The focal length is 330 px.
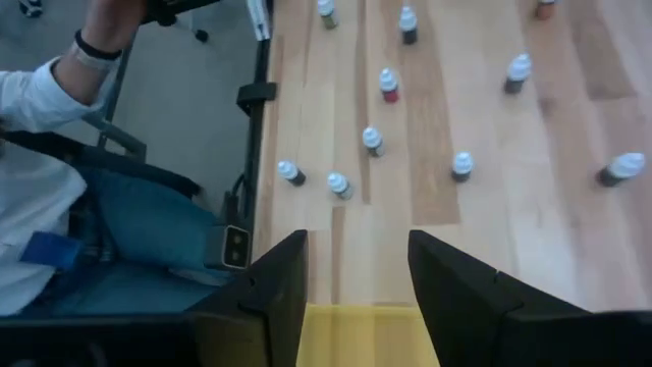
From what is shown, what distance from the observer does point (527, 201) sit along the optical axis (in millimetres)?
313

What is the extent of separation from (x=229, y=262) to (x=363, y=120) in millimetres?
220

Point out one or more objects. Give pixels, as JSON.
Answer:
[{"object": "white sleeve", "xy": [40, 92]}]

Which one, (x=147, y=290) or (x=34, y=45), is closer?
(x=147, y=290)

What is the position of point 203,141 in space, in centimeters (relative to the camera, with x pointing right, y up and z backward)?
(-57.4, 20.4, -153.2)

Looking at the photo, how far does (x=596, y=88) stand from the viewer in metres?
0.327

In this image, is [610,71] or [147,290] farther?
[147,290]

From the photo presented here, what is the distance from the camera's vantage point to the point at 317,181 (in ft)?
1.279

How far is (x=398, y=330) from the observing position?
31.2cm

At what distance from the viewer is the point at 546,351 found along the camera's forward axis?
0.049 m

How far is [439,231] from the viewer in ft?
1.079

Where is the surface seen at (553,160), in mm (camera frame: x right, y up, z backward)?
(219, 24, -317)

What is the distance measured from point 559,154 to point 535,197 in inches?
1.96

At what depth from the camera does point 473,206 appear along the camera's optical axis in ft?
1.071

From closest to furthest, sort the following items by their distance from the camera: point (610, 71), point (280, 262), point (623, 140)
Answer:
point (280, 262) < point (623, 140) < point (610, 71)

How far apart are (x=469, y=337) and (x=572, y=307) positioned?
0.066ft

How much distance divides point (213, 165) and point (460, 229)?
1.312m

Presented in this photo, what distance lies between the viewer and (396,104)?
1.282ft
